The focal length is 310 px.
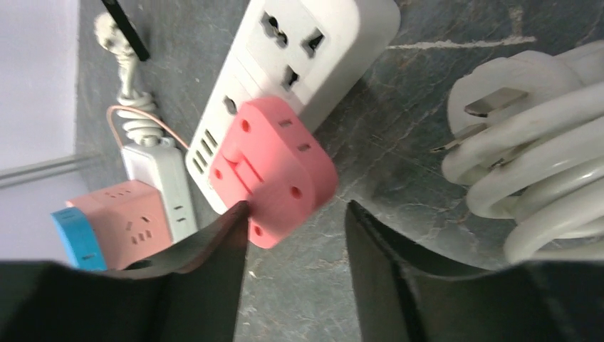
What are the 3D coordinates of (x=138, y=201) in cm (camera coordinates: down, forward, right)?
(2.6, 26.3, -13.9)

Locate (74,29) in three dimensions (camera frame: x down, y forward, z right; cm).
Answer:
(-19.0, 40.6, -30.1)

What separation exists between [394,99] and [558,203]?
72mm

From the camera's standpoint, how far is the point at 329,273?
194 millimetres

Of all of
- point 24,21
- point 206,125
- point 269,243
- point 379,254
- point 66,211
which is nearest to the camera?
point 379,254

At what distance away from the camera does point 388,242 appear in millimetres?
93

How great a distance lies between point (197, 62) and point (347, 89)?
0.447ft

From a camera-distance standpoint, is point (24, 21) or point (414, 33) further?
point (24, 21)

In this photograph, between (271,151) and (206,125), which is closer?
(271,151)

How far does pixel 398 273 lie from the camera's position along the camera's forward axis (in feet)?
0.23

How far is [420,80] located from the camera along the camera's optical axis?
0.401ft

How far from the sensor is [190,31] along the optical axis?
222 millimetres

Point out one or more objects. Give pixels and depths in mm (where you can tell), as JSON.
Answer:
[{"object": "plug", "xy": [274, 171], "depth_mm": 126}, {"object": "strip", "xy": [299, 64], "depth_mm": 121}, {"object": "coiled white cable", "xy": [542, 163]}]

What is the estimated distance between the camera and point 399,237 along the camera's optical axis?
0.10 meters

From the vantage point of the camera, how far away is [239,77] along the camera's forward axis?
14.6 cm

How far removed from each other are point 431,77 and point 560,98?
0.180 feet

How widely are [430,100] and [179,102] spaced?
21.3 centimetres

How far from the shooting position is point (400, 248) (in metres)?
0.09
